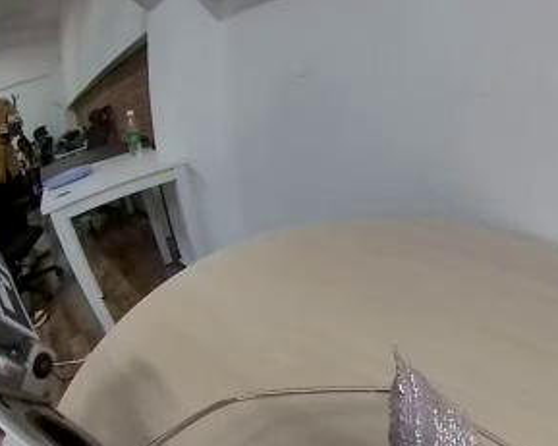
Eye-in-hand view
How far off is pixel (x=485, y=255) from whoever took this picture? Answer in a sentence.
=> I'd say 43.9 cm.
What distance separates pixel (x=365, y=288) from the camera? Tell me briefly.
=> About 38.4 cm.
which one is more distant pixel (x=271, y=122) or pixel (x=394, y=178)
Answer in a sentence.
=> Pixel (x=271, y=122) is the more distant one.
From pixel (x=329, y=85), how far is pixel (x=394, y=178)? Tell me briefly.
=> Just about 36.1 cm.
Depth of pixel (x=408, y=238) from the viewer? Answer in a sentence.
=> That's 52.2 cm.
Camera distance of pixel (x=329, y=85)? Tell me briefly.
=> About 93.2 cm.
